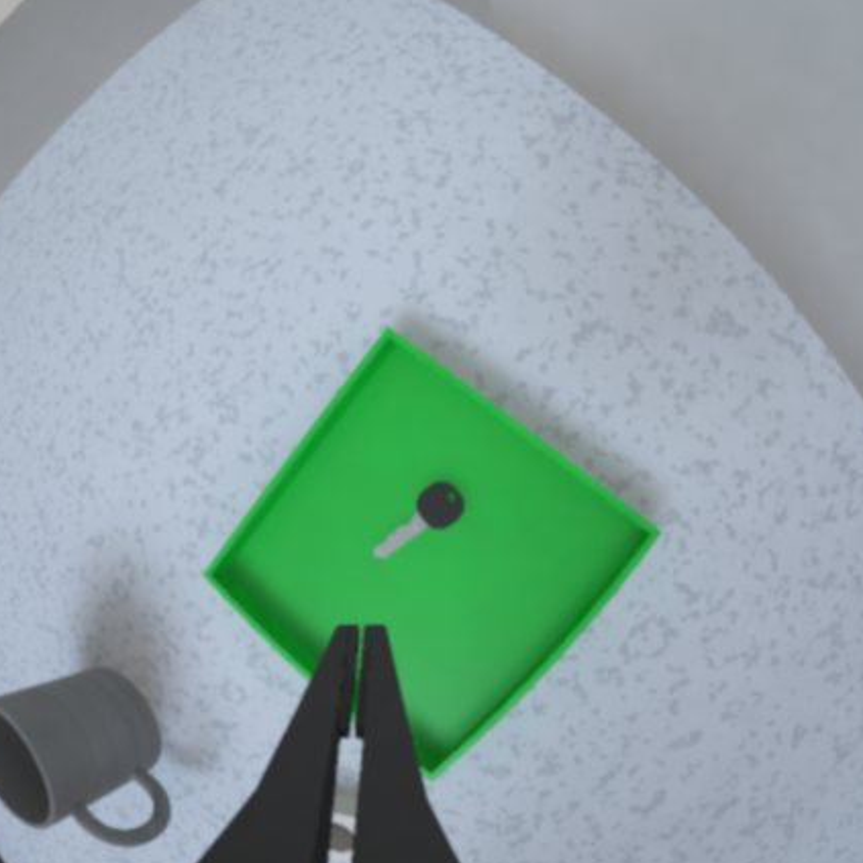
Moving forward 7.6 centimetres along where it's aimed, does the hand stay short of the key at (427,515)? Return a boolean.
True
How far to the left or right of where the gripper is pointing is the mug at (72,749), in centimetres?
Left by 14.7 centimetres.
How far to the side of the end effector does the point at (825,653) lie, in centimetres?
Right by 20.2 centimetres.
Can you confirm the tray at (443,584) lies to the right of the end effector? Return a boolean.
True
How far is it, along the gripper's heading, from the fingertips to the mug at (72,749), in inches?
Roughly 1.3 inches.
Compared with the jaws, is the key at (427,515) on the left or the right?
Right.
